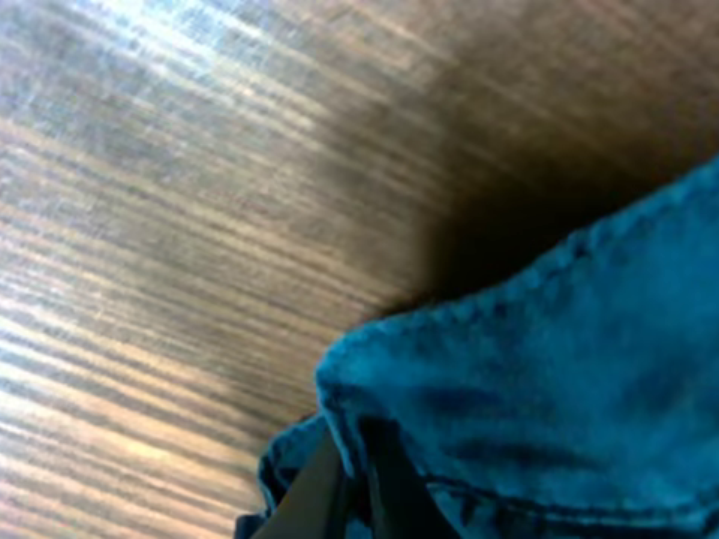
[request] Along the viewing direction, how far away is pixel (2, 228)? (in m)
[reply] 0.077 m.
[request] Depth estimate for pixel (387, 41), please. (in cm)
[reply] 6.4 cm.
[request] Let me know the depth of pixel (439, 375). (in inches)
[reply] 3.4 in.
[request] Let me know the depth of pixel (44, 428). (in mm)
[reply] 98 mm.
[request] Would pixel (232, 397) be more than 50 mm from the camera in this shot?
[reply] Yes.
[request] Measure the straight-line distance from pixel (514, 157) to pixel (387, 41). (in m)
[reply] 0.025 m.
